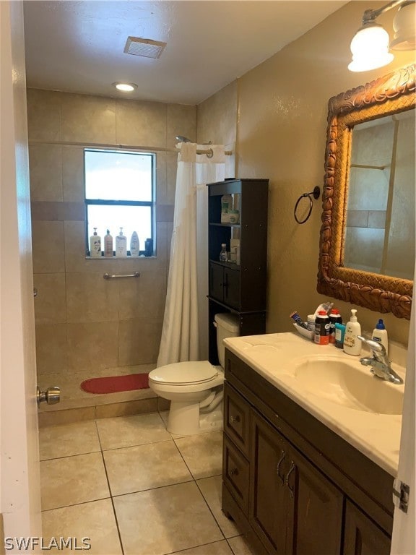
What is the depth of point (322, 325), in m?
1.865
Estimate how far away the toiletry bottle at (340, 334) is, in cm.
181.1
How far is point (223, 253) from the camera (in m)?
2.821
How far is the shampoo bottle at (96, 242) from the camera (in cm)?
343.4
